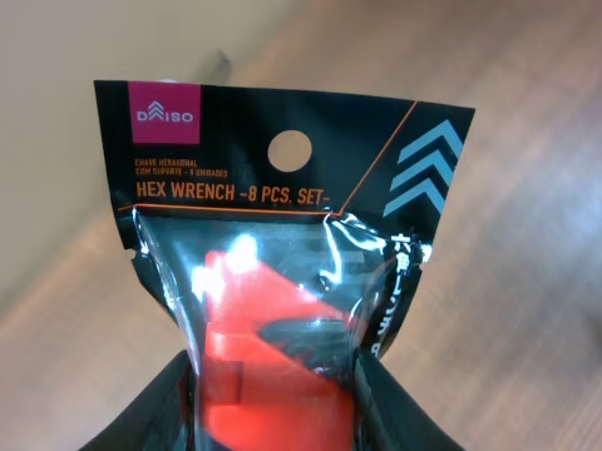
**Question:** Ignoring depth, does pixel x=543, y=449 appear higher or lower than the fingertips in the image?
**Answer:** In the image, pixel x=543, y=449 appears lower than the fingertips.

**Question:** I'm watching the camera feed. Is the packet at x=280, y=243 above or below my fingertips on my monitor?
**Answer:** In the photo, the packet at x=280, y=243 is above the fingertips.

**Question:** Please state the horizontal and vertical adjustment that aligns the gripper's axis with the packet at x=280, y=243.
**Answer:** Go 2 mm to the right and 24 mm up.

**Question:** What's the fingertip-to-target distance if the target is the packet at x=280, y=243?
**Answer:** About 30 mm from the packet at x=280, y=243.

